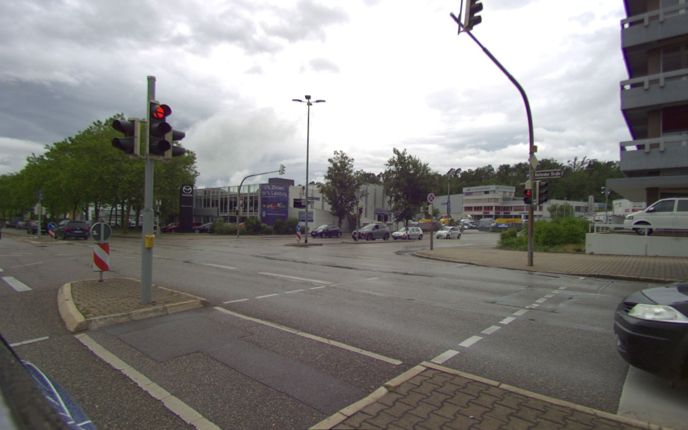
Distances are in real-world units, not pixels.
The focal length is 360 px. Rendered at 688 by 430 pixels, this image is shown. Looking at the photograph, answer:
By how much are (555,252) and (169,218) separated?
192 ft

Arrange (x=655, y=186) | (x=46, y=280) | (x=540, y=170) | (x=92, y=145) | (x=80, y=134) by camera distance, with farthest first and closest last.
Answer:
(x=80, y=134)
(x=92, y=145)
(x=655, y=186)
(x=540, y=170)
(x=46, y=280)

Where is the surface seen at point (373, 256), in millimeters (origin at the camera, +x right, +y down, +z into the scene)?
(1680, 1988, 17229)

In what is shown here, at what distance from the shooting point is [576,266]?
12.3 meters

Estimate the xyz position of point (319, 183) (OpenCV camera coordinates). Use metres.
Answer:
(-2.69, -4.25, 50.99)

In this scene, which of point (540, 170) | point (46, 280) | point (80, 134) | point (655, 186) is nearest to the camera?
point (46, 280)

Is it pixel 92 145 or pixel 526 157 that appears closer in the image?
pixel 526 157

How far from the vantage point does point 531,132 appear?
13101 millimetres

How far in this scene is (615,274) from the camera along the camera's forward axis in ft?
34.7

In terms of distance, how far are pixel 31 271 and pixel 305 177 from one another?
56.7 ft

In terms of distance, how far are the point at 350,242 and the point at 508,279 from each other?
65.7 feet

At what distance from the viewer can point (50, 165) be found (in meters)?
45.3

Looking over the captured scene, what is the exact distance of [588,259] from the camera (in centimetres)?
1397

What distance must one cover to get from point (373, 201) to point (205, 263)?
4948 cm

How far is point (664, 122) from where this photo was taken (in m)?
22.3

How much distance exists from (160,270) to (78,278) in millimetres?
2018

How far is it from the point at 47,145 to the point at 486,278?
63954 mm

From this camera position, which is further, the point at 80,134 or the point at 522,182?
the point at 80,134

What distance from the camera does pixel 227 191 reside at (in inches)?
2108

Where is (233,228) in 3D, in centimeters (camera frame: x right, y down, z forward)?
(-1153, 155, 3921)

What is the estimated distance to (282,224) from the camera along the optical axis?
42126 mm

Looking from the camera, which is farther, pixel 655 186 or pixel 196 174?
pixel 196 174

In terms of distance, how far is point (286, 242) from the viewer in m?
28.1
